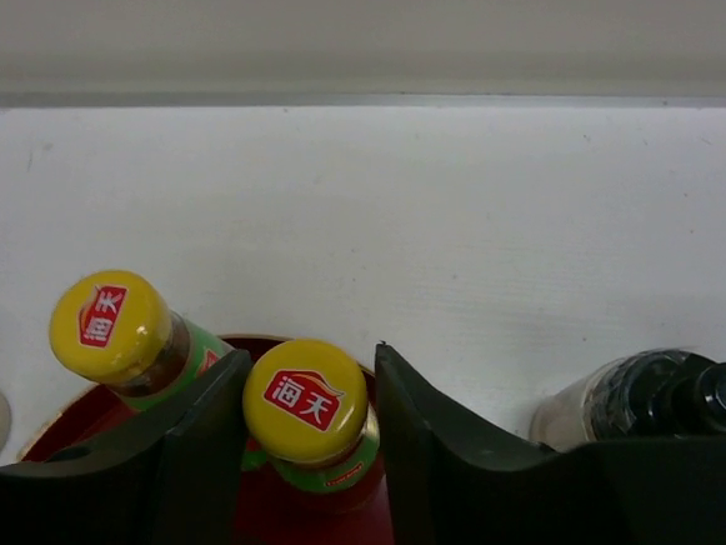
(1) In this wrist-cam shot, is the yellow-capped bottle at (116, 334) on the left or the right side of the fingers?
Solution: From what I can see, left.
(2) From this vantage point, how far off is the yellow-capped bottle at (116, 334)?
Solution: 13.6 centimetres.
